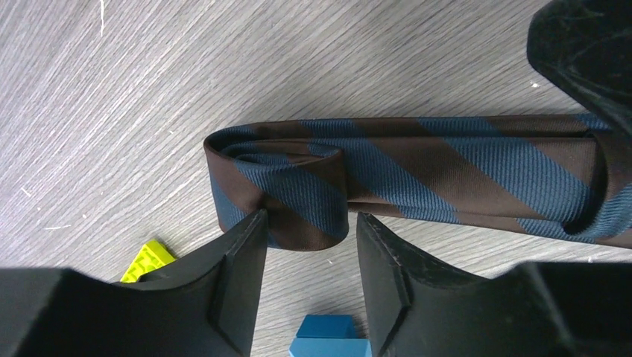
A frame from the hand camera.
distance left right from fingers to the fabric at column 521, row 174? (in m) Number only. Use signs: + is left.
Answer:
-0.087
